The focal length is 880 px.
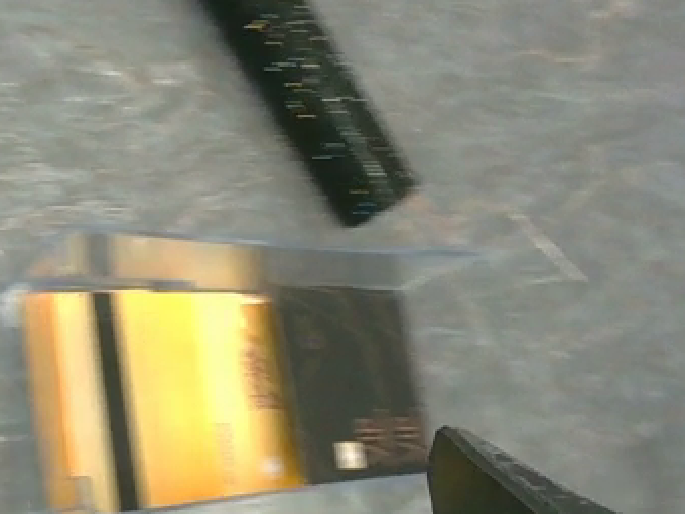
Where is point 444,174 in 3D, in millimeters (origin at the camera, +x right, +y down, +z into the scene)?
(53, -44, 502)

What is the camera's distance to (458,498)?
13.9cm

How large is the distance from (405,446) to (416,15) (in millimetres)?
261

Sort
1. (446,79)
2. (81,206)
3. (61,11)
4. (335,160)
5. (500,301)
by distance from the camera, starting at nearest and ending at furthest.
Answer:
(81,206), (61,11), (335,160), (500,301), (446,79)

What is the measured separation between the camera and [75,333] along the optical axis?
0.317 m

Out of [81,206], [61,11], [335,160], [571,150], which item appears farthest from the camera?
[571,150]

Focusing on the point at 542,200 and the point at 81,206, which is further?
the point at 542,200

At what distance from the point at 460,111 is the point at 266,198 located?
0.162 m

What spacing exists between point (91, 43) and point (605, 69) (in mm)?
392

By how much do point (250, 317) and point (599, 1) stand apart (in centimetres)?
42.0

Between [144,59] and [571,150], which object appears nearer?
[144,59]

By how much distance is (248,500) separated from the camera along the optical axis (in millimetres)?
353

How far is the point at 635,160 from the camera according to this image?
63.6 cm

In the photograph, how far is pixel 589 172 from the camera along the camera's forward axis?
23.44 inches

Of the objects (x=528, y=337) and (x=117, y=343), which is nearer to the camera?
(x=117, y=343)

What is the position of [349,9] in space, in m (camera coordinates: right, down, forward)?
(0.001, -0.133, 0.497)

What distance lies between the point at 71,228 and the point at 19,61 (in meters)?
0.074

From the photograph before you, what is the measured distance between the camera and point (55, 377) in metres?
0.309

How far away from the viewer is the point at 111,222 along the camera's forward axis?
35.5 cm

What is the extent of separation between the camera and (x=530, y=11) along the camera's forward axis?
611 mm

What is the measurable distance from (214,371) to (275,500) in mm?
62

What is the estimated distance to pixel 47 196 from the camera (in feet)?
1.115

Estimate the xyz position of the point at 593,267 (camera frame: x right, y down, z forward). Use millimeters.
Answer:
(148, 8, 564)
